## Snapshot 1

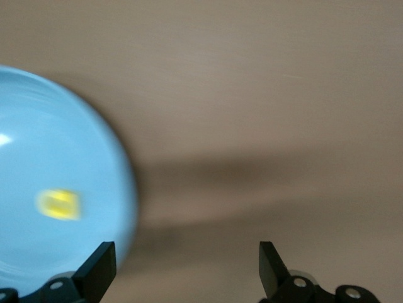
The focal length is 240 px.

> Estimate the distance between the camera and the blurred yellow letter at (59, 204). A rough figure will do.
I'd estimate 21 centimetres.
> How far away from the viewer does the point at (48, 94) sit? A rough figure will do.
It's 19 centimetres away.
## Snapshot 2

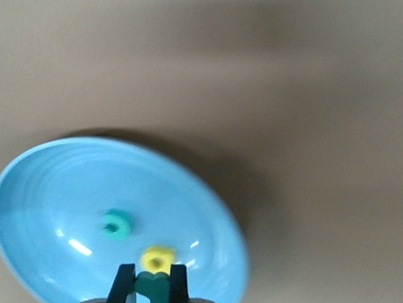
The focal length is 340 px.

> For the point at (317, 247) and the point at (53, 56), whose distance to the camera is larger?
The point at (317, 247) is deeper.
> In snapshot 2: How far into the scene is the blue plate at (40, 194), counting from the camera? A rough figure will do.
Its depth is about 25 centimetres.
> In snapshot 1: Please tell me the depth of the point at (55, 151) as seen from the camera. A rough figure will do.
The point at (55, 151) sits about 20 centimetres away.
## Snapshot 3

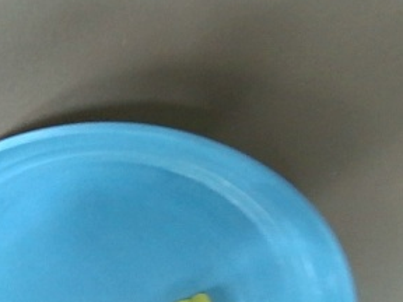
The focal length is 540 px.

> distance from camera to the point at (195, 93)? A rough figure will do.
20 centimetres, roughly.
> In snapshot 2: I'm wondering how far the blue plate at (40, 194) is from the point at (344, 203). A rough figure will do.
Looks like 22 centimetres.
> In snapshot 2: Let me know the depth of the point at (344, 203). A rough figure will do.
Looks like 23 centimetres.
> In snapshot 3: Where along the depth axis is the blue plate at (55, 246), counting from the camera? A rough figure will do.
Depth: 21 centimetres.
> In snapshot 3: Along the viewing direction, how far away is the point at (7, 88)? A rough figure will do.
Around 19 centimetres.
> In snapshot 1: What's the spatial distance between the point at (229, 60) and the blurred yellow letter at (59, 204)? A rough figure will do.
Somewhere around 19 centimetres.
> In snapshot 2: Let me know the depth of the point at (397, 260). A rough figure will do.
Roughly 25 centimetres.
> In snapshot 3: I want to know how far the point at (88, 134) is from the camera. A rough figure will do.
Looks like 18 centimetres.
